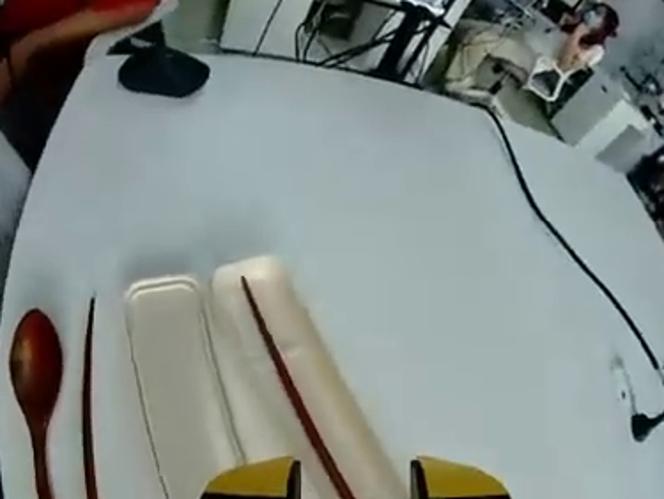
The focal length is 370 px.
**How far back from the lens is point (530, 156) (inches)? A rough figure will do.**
21 in

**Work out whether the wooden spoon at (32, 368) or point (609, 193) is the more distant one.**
Point (609, 193)

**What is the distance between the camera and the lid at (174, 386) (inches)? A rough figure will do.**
8 in

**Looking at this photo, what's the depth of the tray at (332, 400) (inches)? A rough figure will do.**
9 in

